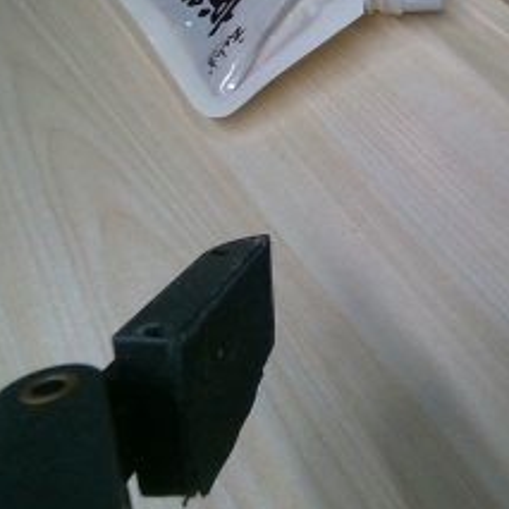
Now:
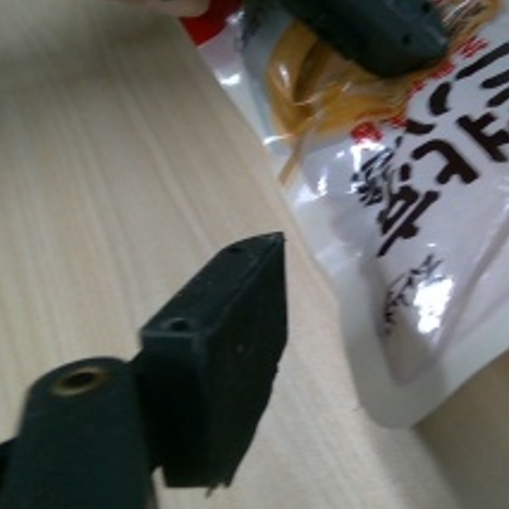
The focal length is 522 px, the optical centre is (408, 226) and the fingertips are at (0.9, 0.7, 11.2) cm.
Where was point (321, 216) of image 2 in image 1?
[150, 5]
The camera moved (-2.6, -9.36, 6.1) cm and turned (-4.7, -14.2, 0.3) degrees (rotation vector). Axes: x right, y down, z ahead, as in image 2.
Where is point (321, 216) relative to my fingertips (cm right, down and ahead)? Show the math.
In image 1: (150, 5)
Lens distortion: small
With the camera's turn undone = (150, 5) rotated by (4.7, 14.2, -0.3) degrees = (289, -25)
Shift in y = -25 - 216 = -241 px
Pixels from centre = -25 - 226 = -251 px
Depth = (focal length × move down - pixels from centre × move ahead) / shift = (522 × (-9.36) - (-251) × 6.1) / (-241) = (-4885.92 - (-1531.1)) / (-241) = -3354.82 / (-241) = 13.9 cm
Right of the camera = (x - centre x) × depth / focal length = (321 - 408) × 13.9 / 522 = -2.3 cm
Down from the camera = (y - centre y) × depth / focal length = (216 - 226) × 13.9 / 522 = -0.3 cm
From the fingertips = (right, down, depth) - fingertips = (-2.3, -0.3, 13.9) - (0.9, 0.7, 11.2) = (-3.2, -1.0, 2.7) cm
Between the fingers? no
